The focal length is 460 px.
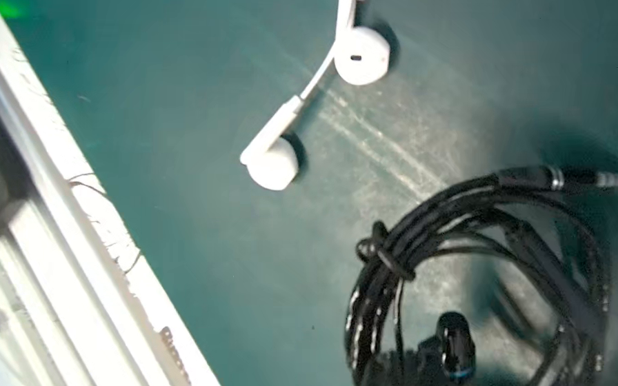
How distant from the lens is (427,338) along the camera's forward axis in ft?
0.470

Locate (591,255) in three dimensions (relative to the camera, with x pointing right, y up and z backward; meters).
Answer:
(0.076, -0.016, -0.117)

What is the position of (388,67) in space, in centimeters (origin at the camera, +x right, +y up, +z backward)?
(2.5, 3.7, -13.9)

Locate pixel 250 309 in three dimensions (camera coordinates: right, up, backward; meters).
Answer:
(-0.020, -0.039, -0.185)

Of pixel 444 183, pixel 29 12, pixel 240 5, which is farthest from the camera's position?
pixel 29 12

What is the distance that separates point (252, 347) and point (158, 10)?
4.86 inches

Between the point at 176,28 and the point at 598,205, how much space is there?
0.501 ft

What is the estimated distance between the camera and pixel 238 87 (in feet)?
0.550

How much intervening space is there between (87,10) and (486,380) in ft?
0.644

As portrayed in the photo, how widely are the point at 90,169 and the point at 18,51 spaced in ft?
0.198

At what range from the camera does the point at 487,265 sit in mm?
136

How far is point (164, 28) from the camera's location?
179mm

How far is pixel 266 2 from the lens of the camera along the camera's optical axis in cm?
15.5

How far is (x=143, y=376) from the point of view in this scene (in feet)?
0.728

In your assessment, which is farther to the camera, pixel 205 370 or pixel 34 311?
pixel 34 311

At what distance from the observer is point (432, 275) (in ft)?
0.478

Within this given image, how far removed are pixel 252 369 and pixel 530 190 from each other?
0.125 meters

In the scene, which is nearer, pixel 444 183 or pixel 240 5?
pixel 444 183

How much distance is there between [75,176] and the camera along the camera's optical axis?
21.8cm

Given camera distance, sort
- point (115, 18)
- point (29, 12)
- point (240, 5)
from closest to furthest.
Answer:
1. point (240, 5)
2. point (115, 18)
3. point (29, 12)

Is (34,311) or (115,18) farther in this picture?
(34,311)

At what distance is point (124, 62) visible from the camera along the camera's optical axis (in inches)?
7.56
